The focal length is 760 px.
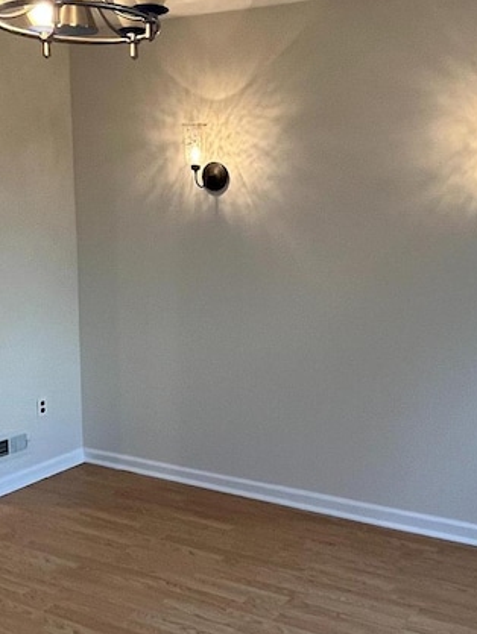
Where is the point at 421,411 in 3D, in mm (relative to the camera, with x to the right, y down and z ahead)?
(882, 460, 3587)

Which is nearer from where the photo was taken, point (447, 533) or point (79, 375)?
point (447, 533)

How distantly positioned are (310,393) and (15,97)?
222 cm

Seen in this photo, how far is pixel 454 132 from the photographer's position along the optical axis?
337 centimetres

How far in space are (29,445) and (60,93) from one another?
2019mm

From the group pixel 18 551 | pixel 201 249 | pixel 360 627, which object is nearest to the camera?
pixel 360 627

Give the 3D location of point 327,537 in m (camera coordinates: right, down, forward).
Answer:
(0.44, 1.08, 3.62)

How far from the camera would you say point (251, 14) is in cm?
385

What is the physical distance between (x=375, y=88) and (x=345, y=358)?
1284 mm

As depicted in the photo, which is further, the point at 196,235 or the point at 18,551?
the point at 196,235

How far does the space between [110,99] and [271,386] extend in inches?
72.8

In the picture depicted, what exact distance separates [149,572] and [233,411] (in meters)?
1.12

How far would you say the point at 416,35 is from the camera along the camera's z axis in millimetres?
3424

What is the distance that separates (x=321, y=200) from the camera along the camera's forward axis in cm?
374

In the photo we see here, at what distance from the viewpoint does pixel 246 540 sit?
3.59m

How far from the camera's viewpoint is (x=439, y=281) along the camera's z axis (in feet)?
11.4

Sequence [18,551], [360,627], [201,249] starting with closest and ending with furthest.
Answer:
[360,627] → [18,551] → [201,249]

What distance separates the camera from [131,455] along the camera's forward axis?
4.57m

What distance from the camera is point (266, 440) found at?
13.3 feet

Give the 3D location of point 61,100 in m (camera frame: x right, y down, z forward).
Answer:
(-1.00, -1.22, 4.43)

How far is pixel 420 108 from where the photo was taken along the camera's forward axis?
344cm

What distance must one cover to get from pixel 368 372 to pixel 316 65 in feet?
4.91

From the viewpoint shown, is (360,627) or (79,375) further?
(79,375)
